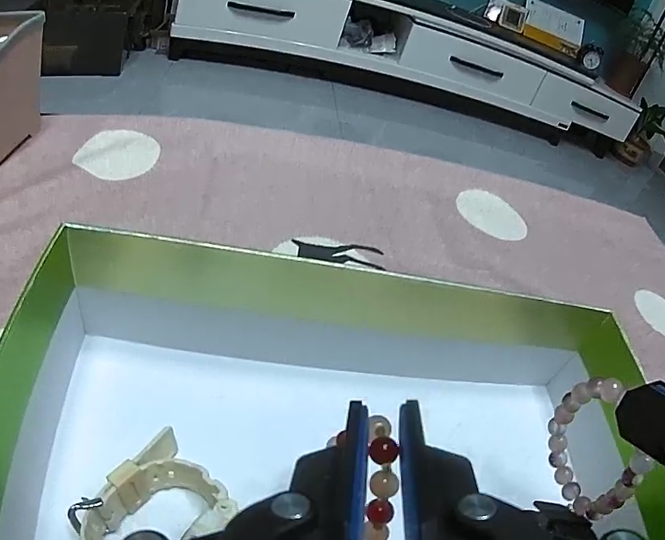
(1) From this vantage point, how far off is the point at (25, 178) (cm)? Spell it out.
Solution: Thirty centimetres
(2) Guess how far the point at (557, 24) is from the lens. Give it in cm. Spell it out.
Solution: One hundred seventy-seven centimetres
(3) I'd like the distance from the camera to the point at (540, 91). Give it in cm. Spell it out.
Solution: One hundred seventy-four centimetres
